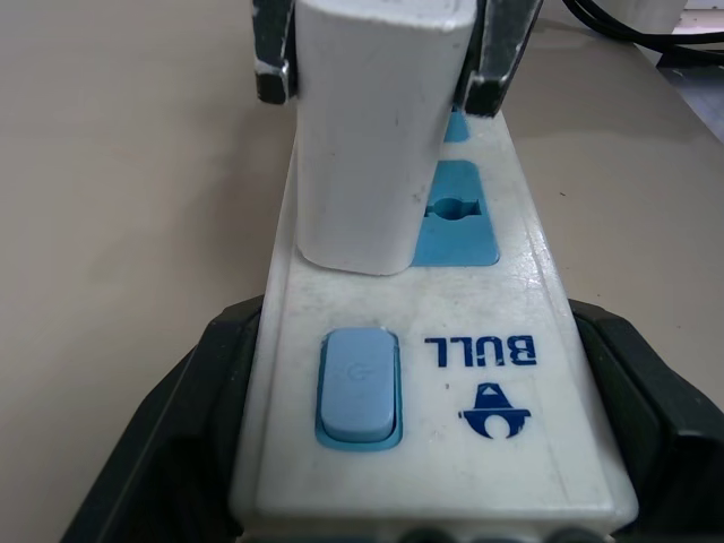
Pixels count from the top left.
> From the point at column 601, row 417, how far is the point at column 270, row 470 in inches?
2.0
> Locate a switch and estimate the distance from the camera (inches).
column 359, row 385, 2.7in
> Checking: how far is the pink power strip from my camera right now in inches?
Not in the image
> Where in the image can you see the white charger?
column 380, row 130
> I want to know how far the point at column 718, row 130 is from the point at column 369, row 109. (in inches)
7.2
